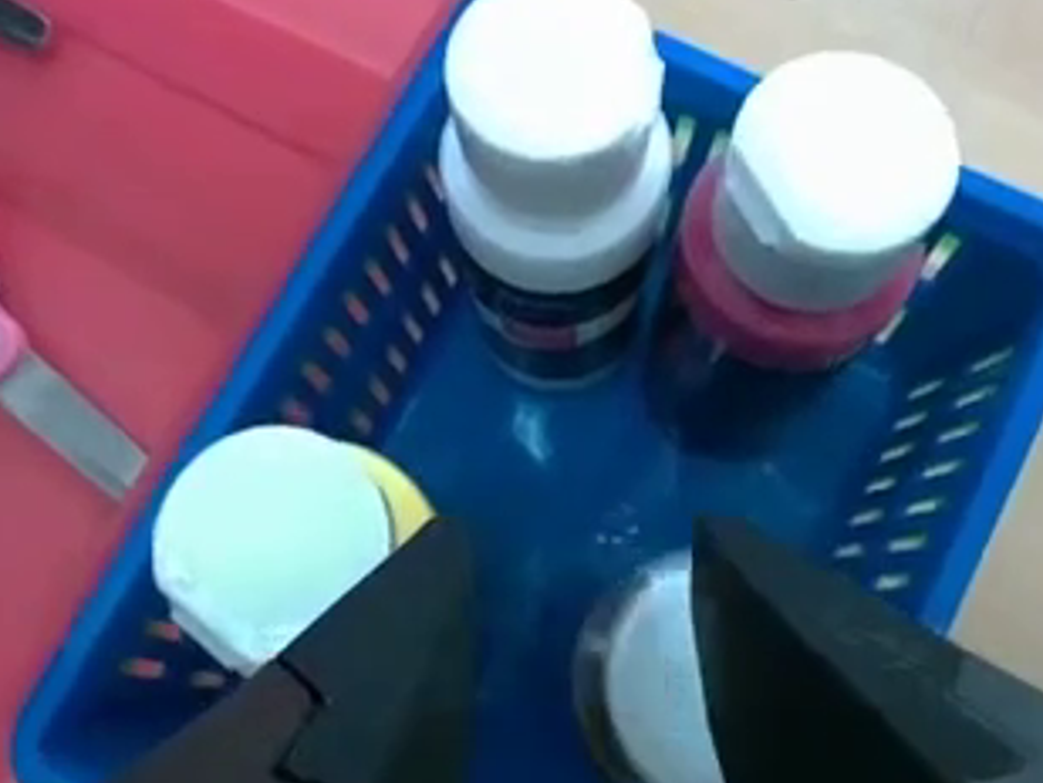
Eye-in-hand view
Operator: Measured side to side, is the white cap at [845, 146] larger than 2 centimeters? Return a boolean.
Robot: true
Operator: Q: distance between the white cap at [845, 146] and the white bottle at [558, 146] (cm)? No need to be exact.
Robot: 3 centimeters
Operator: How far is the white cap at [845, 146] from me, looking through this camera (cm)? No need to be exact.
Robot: 13 centimeters
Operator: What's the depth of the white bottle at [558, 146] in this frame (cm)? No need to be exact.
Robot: 13 centimeters
